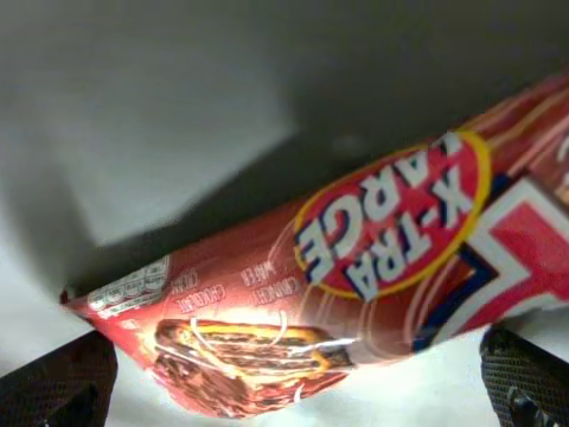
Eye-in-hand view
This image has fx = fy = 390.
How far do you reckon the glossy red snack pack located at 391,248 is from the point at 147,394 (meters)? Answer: 0.087
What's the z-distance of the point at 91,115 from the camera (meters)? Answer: 0.070
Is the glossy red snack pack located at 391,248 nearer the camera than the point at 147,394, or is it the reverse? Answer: glossy red snack pack located at 391,248
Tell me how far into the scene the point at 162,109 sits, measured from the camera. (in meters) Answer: 0.069
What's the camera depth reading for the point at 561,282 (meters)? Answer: 0.063
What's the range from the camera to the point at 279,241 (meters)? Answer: 0.071
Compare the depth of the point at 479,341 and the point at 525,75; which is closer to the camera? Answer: point at 525,75
